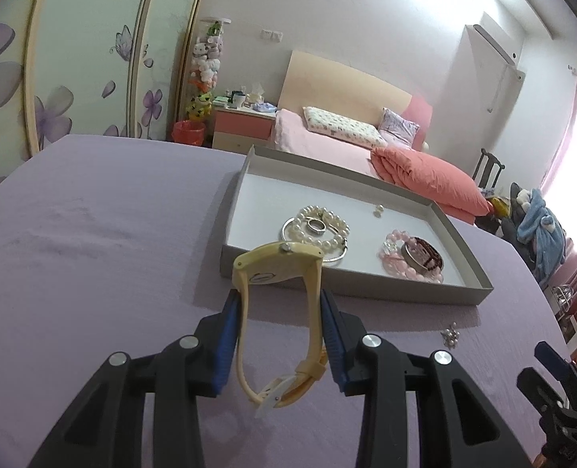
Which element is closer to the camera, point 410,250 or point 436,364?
point 436,364

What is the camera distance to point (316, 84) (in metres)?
1.78

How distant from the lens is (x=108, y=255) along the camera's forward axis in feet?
0.54

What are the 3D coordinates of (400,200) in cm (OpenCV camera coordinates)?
(18.8, -5.6, 37.7)

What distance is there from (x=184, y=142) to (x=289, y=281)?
1.79 metres

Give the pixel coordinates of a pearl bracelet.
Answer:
[323, 225]

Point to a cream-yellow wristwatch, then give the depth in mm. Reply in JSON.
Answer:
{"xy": [278, 263], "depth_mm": 113}

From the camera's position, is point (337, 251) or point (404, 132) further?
point (404, 132)

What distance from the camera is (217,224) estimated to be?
9.15 inches

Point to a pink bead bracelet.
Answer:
[395, 255]

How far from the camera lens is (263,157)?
33.0 cm

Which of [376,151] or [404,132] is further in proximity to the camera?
[404,132]

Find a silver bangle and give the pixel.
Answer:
(425, 255)

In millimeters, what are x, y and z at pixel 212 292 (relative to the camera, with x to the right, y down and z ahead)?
(-57, 44, 174)

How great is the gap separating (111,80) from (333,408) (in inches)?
55.20

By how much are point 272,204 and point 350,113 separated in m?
2.05

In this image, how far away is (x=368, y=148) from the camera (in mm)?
1734

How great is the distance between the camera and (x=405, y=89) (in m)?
1.84

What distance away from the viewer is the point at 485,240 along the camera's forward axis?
0.43 meters

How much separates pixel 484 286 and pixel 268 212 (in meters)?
0.30

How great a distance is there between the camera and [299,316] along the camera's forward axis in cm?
17.9

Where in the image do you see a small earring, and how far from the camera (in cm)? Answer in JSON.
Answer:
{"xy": [378, 211], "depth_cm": 33.9}
